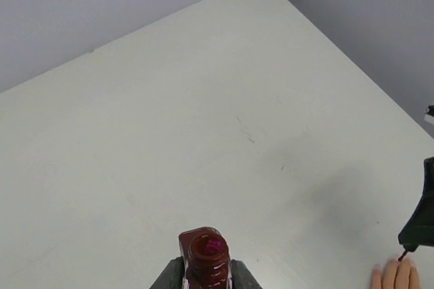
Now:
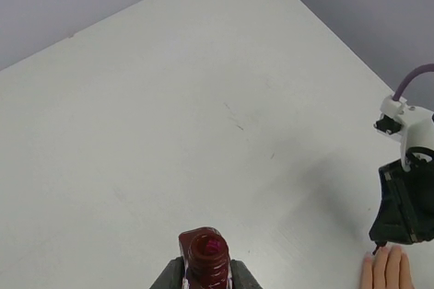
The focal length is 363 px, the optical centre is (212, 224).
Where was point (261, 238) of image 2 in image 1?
[271, 248]
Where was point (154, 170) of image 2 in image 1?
[169, 180]
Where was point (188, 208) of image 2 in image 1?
[201, 217]
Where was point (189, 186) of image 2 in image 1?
[202, 195]
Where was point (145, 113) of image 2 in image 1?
[161, 126]
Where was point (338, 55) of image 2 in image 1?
[349, 74]
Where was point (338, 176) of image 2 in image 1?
[348, 189]
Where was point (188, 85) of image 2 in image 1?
[203, 100]
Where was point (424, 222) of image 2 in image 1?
moved
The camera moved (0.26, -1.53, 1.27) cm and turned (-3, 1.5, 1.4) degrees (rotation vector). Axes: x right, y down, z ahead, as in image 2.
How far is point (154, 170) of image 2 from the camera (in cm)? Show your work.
Same point in image 1: (169, 180)
Lens distortion: small
Corrected for the turn = (169, 180) rotated by (3, -1.5, -1.4) degrees = (158, 162)
Shift in y = 162 - 170 = -8 px, too small to triangulate
Depth: about 52.0 cm
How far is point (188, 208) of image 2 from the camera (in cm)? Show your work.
Same point in image 1: (201, 217)
Lens distortion: small
Corrected for the turn = (201, 217) rotated by (3, -1.5, -1.4) degrees = (191, 198)
Shift in y = 198 - 208 = -10 px
Pixels from centre = 198 - 224 = -26 px
Depth = (focal length * move down - pixels from centre * move ahead) / shift = (363 * (-1.53) - (-26) * 1.27) / (-10) = (-555.39 - (-33.02)) / (-10) = -522.37 / (-10) = 52.2 cm
